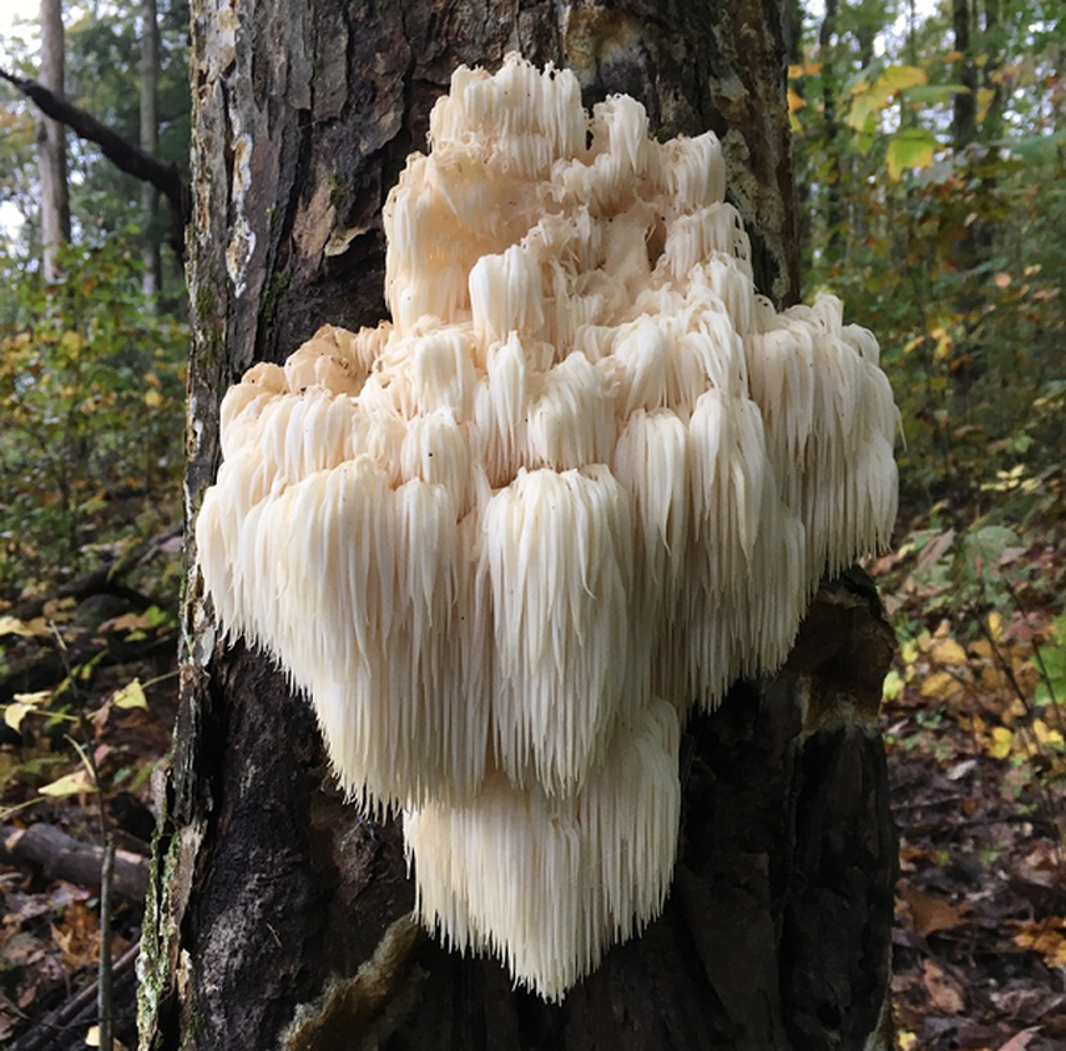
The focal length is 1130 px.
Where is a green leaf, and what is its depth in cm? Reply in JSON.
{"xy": [933, 92], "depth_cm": 122.3}
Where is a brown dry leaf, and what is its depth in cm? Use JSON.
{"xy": [932, 912], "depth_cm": 114.9}
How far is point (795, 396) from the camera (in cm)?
59.6
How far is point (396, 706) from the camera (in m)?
0.576
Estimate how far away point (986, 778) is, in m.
1.369
